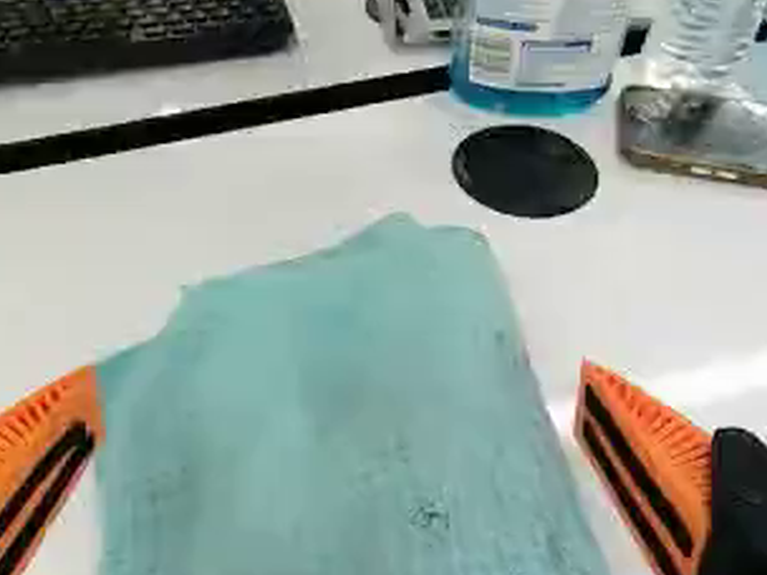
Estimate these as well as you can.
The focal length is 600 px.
### From this camera angle, which side of the phone should you avoid searching to find the black disc: right or left?
Right.

### Should someone behind the camera, looking the same way, grab the phone with their left or right hand if they want to reach across their body?
Left.

### To get the black disc more centred, should the arm rotate the camera a bit right?
Yes.

